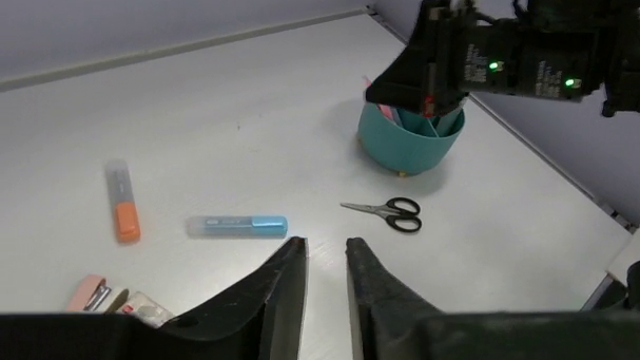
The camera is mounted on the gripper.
Sideways distance, fingertips to the orange marker at (128,227)? [centimeters]
22.7 cm to the left
Is the gripper currently to the right of the scissors at (394,211), so that it must move left?
no
How far ahead of the fingertips, along the gripper's axis, is the orange marker at (128,227)? [centimeters]
about 18.0 cm
Compute the distance along the gripper's forward axis from the finger tips to the scissors at (394,211). [centimeters]
about 27.2 cm
